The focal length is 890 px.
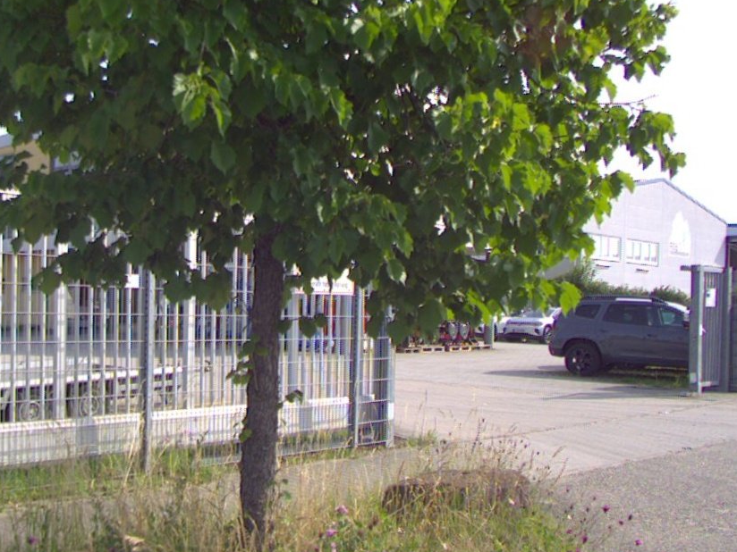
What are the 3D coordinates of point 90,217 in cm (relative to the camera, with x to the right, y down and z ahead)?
(-92, -19, 287)

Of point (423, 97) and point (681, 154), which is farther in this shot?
point (681, 154)

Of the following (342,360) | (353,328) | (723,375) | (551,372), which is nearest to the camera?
(342,360)

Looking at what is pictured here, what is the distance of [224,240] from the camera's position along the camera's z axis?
343 centimetres

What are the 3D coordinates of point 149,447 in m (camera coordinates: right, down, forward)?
(-1.68, 1.28, 6.67)

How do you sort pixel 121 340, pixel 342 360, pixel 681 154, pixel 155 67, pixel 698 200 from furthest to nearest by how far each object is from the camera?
pixel 698 200 > pixel 342 360 > pixel 121 340 > pixel 681 154 > pixel 155 67

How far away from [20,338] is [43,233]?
3177 millimetres

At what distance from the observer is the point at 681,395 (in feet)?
50.7

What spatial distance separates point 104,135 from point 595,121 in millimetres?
1848

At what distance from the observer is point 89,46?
219cm

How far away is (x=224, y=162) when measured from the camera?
299 cm

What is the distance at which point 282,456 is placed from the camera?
7.94m

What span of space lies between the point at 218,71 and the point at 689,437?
9.63m

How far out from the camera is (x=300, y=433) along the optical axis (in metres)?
8.52

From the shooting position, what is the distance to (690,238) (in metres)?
60.0

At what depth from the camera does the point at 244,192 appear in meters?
3.03

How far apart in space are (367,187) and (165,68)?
30.1 inches

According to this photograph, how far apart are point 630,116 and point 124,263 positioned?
6.55 ft

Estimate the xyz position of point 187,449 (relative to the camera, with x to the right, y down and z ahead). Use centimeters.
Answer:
(-157, 146, 758)

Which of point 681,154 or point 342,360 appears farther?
point 342,360

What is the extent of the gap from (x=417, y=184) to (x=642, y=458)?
6790mm

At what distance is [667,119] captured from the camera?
11.6ft

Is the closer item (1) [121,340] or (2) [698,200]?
(1) [121,340]
